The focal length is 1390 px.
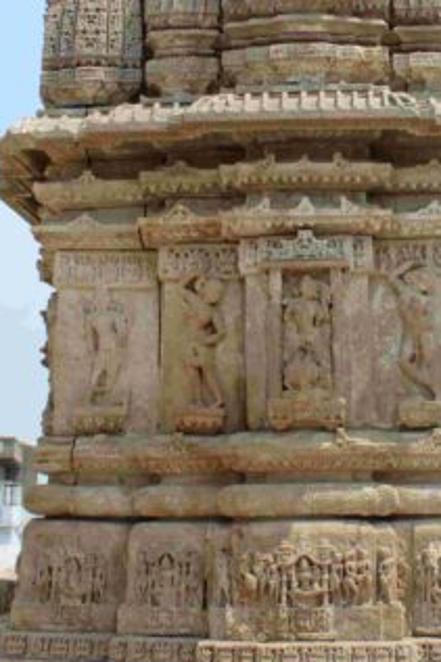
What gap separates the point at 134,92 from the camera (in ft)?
29.7

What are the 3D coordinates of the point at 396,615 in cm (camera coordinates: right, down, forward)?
(98, 158, 790)

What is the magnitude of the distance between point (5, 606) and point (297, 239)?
10.5 ft

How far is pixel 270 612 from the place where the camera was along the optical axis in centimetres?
794

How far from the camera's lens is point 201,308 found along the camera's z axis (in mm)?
8598

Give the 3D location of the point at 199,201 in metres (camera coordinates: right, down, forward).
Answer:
(-0.13, -0.81, 8.68)

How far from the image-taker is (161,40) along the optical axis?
8941 mm

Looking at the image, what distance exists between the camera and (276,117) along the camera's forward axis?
26.9ft

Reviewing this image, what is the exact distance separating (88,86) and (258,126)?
135 centimetres

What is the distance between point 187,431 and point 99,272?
1.16 meters

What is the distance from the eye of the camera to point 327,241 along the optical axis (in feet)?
27.2

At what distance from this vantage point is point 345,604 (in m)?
7.92

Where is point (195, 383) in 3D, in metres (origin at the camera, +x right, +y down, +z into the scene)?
(-0.15, 0.31, 8.58)

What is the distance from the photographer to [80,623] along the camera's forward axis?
27.8 ft

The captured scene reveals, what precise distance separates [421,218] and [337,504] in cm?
180

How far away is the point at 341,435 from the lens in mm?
8095

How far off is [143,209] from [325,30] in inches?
63.4

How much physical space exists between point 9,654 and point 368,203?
343 centimetres
